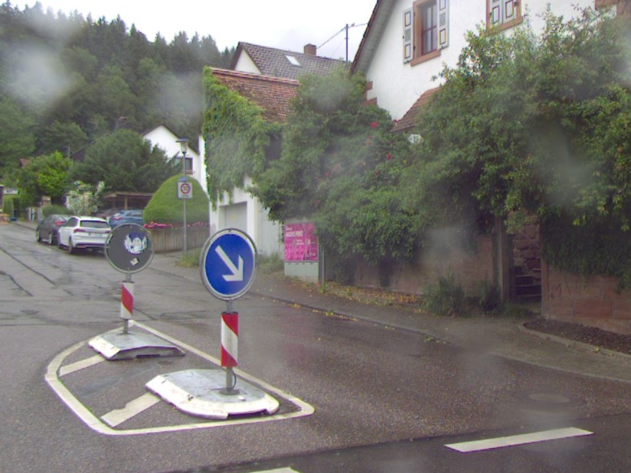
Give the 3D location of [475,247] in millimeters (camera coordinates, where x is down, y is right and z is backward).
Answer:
(210, 3271, -14148)

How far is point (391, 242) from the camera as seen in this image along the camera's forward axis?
51.3ft

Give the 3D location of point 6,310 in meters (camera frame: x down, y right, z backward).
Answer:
(1.23, -5.37, -12.16)

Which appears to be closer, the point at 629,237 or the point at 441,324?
the point at 629,237

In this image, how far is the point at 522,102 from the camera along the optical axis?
10.4m

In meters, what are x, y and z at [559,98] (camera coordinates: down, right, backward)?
(-2.00, 3.68, -10.52)

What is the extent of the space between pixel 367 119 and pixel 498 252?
5596mm

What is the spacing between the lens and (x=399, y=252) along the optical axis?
15773 mm

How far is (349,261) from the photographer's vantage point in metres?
18.3

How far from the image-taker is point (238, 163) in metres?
23.8

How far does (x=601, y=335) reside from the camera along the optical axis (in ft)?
36.5

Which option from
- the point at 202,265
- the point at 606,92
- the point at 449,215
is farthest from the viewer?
the point at 449,215

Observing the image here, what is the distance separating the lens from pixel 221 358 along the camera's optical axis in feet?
22.0

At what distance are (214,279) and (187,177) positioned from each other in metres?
20.1

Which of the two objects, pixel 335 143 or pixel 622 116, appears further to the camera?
pixel 335 143

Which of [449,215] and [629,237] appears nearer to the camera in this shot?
[629,237]

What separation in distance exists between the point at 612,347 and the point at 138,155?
43895 mm

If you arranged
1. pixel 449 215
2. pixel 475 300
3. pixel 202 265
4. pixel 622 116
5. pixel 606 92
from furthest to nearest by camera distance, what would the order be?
pixel 449 215
pixel 475 300
pixel 606 92
pixel 622 116
pixel 202 265

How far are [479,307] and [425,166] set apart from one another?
3592mm

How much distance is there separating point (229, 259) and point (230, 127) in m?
18.1

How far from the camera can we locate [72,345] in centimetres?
932

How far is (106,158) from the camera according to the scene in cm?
5001

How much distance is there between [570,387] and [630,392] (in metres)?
1.02
